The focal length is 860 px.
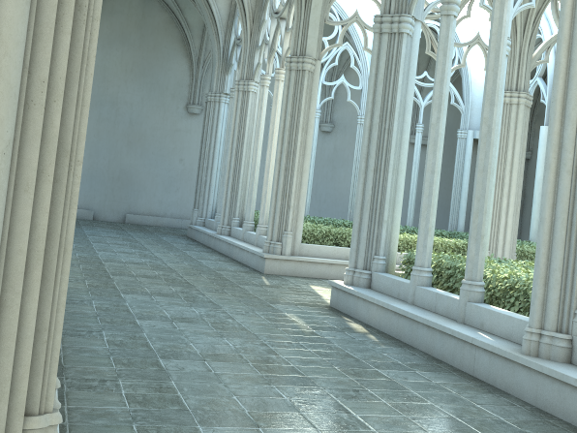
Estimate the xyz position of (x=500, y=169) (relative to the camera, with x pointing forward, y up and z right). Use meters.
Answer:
(17.29, 0.96, 4.30)

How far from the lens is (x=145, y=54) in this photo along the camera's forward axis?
1093 inches

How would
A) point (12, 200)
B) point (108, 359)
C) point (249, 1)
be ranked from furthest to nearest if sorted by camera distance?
point (249, 1)
point (108, 359)
point (12, 200)

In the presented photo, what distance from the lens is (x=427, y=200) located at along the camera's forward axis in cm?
1012

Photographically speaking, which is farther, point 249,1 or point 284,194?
point 249,1

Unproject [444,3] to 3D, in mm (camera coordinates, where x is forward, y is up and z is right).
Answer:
(10064, 2543, 1867)

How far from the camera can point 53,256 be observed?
2428mm

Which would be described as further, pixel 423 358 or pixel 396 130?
pixel 396 130

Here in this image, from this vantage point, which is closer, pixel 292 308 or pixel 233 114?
pixel 292 308

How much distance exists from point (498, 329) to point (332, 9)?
18.3 meters

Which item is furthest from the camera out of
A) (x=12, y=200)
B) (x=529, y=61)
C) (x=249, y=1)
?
(x=249, y=1)

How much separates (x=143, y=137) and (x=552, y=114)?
2189cm

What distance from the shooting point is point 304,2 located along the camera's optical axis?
15920 millimetres

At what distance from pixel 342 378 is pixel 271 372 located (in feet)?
1.96

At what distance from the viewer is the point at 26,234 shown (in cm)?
233

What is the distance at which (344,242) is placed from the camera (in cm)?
1708

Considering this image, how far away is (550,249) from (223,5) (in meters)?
17.5

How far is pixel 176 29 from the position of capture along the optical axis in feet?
91.8

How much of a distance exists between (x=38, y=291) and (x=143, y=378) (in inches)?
170

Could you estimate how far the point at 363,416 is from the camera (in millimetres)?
6098

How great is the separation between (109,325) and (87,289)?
2.65 meters

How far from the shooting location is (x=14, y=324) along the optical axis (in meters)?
2.34

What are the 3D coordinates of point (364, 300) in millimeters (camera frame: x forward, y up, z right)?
(10837, -1053, 957)
